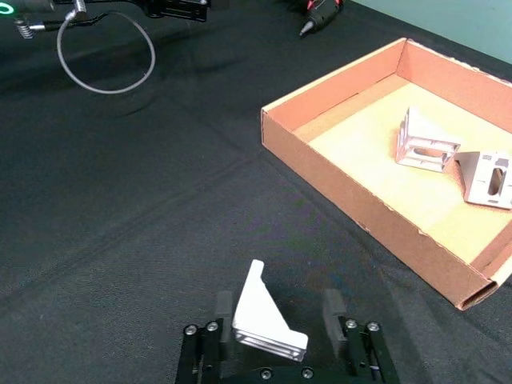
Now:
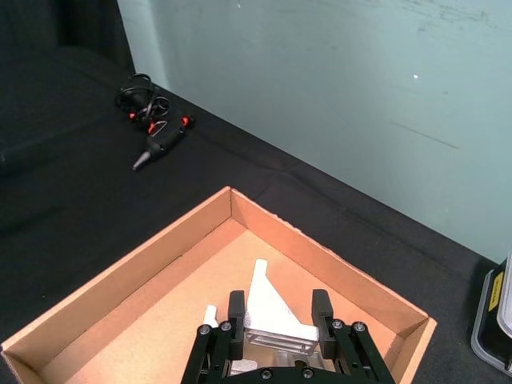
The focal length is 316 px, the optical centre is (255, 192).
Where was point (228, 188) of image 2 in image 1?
[403, 39]
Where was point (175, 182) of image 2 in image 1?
[337, 48]
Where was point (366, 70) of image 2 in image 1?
out of view
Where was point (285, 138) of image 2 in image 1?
hidden
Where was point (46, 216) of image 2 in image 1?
[237, 62]
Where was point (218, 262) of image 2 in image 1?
[391, 100]
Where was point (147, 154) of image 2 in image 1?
[311, 23]
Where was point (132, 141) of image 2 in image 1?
[290, 18]
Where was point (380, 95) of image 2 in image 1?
out of view
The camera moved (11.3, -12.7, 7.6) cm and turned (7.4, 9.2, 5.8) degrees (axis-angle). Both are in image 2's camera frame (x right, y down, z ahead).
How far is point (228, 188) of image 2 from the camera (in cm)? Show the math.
Same point in image 1: (403, 39)
Lens distortion: small
Corrected for the turn = (403, 39) rotated by (-7.4, -9.2, -5.8) degrees = (327, 83)
Parallax in y = 83 − 188 = -105 px
Pixels from centre = 83 − 192 = -109 px
Depth = (focal length × move down − pixels from centre × move ahead) / parallax = (316 × (-12.7) − (-109) × 7.6) / (-105) = (-4013.2 − (-828.4)) / (-105) = -3184.8 / (-105) = 30.3 cm
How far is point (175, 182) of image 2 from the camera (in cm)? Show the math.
Same point in image 1: (337, 48)
Lens distortion: small
Corrected for the turn = (337, 48) rotated by (-7.4, -9.2, -5.8) degrees = (270, 93)
Parallax in x = 270 − 175 = 95 px
Pixels from centre = 270 − 255 = 15 px
Depth = (focal length × move right − pixels from centre × move ahead) / parallax = (316 × 11.3 − 15 × 7.6) / 95 = (3570.8 − 114) / 95 = 3456.8 / 95 = 36.4 cm
